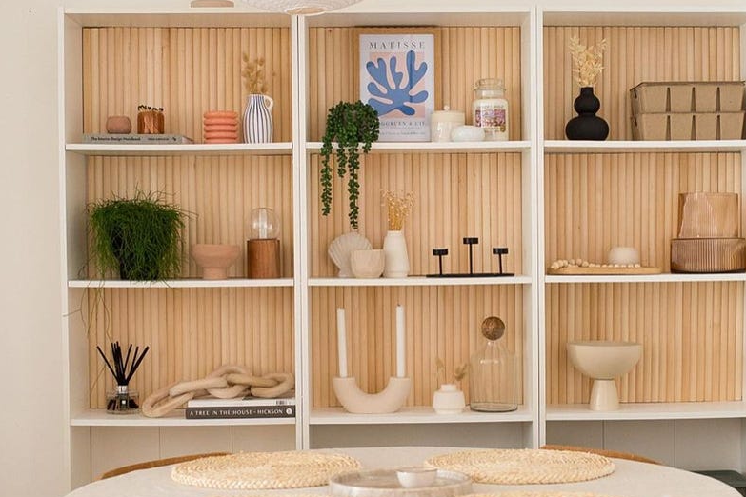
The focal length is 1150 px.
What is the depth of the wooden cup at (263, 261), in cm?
374.8
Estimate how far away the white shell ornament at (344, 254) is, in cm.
380.5
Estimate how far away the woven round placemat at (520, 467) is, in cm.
245.1
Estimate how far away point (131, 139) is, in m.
3.646
